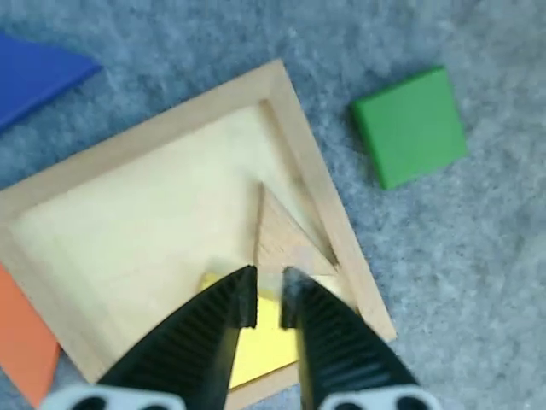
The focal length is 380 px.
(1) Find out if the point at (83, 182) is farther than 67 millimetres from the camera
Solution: Yes
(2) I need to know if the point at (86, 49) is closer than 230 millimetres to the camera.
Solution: Yes
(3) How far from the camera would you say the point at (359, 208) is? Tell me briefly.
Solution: 157 millimetres.
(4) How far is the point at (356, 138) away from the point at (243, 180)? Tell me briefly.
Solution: Looks like 47 millimetres.
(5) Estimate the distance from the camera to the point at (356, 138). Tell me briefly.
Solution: About 150 millimetres from the camera.
